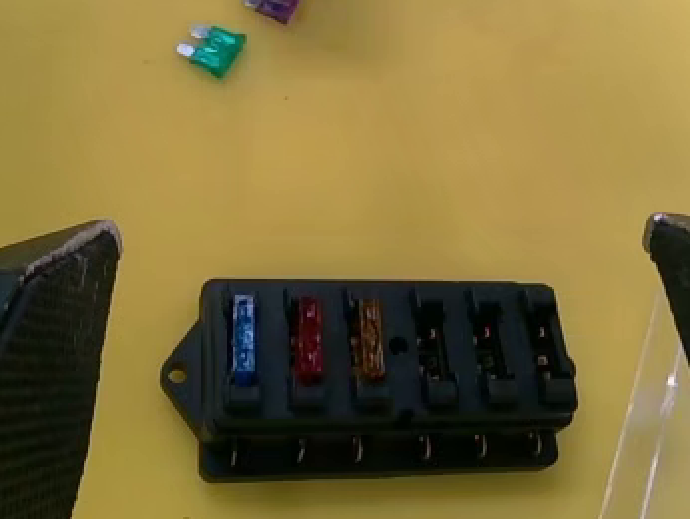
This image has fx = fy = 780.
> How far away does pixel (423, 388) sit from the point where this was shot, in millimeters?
That's 188 millimeters.
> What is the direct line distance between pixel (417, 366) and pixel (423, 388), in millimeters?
Just about 6 millimeters.
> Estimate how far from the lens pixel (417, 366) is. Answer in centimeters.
Around 19.1 centimeters.
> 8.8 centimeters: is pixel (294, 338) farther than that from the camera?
Yep
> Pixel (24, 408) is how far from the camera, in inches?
Estimated at 2.8 inches.
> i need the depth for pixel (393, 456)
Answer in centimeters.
Its depth is about 19.7 centimeters.
